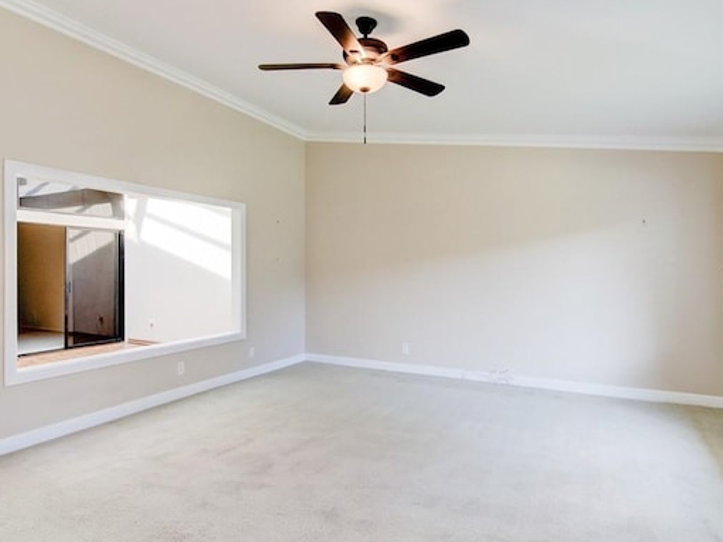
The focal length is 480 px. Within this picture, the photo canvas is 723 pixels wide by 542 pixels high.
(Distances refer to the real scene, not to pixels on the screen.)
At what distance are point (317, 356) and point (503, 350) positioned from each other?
2.42 meters

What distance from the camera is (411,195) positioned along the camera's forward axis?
19.9 feet

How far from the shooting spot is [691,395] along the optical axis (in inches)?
199

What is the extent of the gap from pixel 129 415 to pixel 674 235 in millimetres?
5582

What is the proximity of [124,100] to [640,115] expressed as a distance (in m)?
4.62

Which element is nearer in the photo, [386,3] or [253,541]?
[253,541]

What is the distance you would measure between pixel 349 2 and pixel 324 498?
9.83ft

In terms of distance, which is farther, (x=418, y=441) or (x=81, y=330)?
(x=81, y=330)

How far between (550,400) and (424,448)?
2049 mm

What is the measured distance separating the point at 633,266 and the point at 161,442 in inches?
192

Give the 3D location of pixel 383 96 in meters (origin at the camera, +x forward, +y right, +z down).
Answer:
(4.66, 0.20, -1.69)

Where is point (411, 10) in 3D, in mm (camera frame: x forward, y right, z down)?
(3067, 313, -1653)

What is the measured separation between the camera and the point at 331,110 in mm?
5247

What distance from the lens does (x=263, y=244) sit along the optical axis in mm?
5730

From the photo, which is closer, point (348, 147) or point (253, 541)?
point (253, 541)

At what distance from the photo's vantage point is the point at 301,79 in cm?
433

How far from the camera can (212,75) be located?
4.37m

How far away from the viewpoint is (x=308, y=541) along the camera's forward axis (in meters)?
2.26

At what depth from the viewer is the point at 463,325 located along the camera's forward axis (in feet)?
19.1

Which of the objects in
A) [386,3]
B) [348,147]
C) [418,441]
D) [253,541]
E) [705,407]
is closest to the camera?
[253,541]

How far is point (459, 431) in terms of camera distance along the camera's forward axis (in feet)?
12.9

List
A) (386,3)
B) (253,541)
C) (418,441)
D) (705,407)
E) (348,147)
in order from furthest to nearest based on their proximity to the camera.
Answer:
(348,147) > (705,407) > (418,441) > (386,3) > (253,541)

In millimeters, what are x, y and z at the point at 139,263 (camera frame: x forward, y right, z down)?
(8086, -3878, -135)
